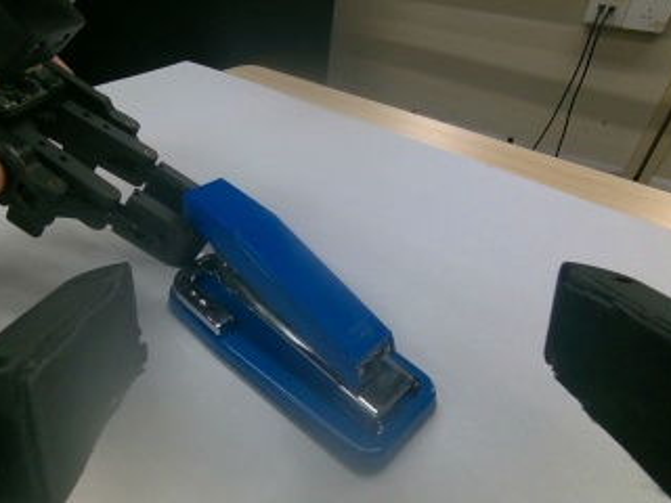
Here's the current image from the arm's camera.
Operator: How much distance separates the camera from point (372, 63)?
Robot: 153.5 centimetres.
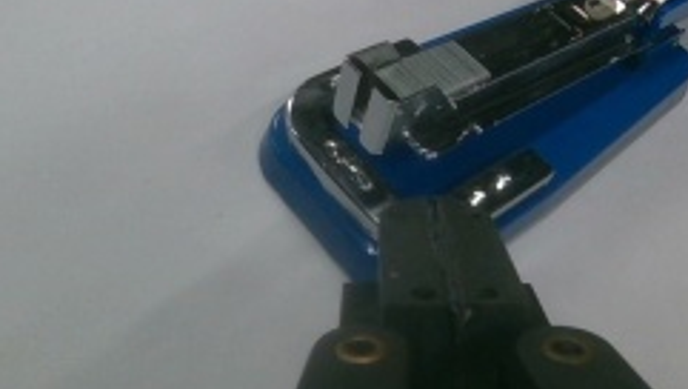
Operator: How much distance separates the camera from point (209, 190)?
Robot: 14.5 centimetres.
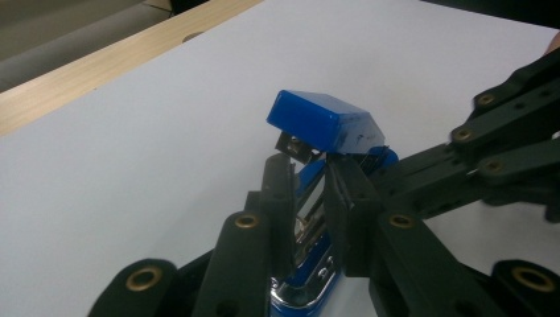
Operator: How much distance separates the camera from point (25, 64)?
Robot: 106.2 centimetres.
